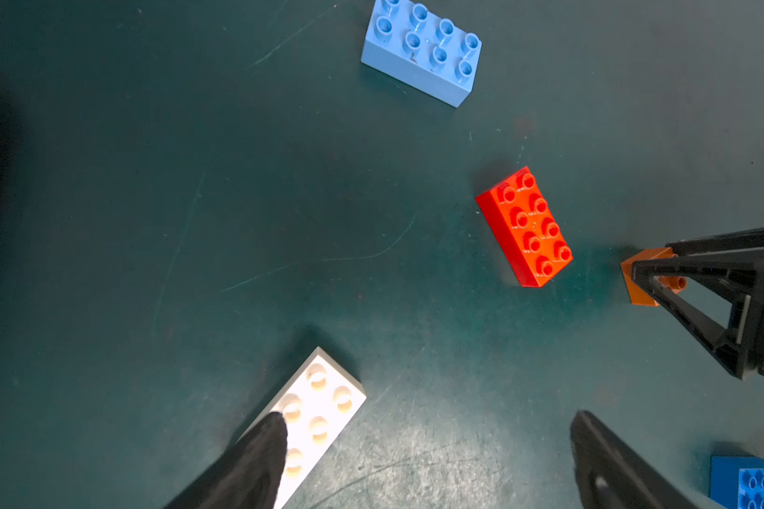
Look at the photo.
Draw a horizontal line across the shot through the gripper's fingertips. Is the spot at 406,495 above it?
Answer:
No.
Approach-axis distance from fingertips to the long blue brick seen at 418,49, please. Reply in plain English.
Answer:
The long blue brick seen at 418,49 is 5.3 inches ahead.
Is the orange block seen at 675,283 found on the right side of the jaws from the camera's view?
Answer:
yes
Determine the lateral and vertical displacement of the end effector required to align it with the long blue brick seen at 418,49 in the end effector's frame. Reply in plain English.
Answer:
The sideways and vertical offset from the gripper's axis to the long blue brick seen at 418,49 is 0.2 inches to the left and 4.2 inches up.
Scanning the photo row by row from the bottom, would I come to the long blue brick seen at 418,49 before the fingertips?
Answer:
No.
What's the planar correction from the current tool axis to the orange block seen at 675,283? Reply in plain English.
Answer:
Aligning the claw with the orange block seen at 675,283 in the gripper's own frame takes 6.7 inches to the right and 0.9 inches down.
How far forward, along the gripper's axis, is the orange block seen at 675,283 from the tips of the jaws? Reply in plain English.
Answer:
Approximately 4.8 inches.
